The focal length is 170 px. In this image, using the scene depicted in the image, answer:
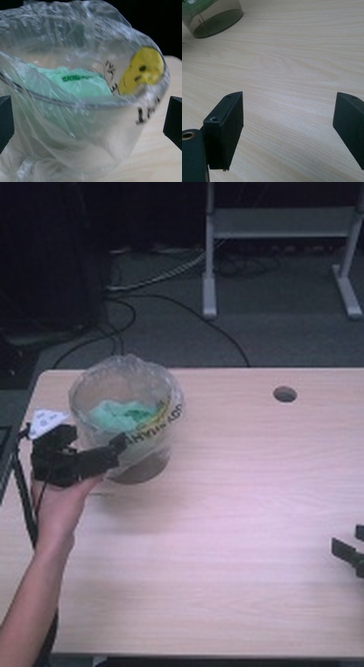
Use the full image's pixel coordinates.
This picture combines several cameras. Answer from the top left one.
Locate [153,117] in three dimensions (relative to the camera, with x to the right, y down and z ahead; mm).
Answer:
(137, 58, 378)

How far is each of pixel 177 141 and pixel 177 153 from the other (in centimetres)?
26.8

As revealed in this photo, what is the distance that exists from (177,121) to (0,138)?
9.0cm

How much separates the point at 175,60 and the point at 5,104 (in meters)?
0.700

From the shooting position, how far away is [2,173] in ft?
0.663

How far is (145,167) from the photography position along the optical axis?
0.276 meters

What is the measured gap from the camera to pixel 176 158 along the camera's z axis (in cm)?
30.9

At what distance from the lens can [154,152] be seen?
30.6cm

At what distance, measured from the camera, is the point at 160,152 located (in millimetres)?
309

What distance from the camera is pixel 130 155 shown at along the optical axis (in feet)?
0.935

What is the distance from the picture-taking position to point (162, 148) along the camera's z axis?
316 mm

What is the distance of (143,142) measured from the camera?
31.6 centimetres

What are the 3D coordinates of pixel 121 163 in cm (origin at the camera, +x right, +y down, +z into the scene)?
(4.9, 11.6, 26.9)

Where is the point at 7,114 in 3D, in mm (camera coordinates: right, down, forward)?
(-44, 12, 82)

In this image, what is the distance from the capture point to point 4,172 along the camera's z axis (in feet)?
0.660
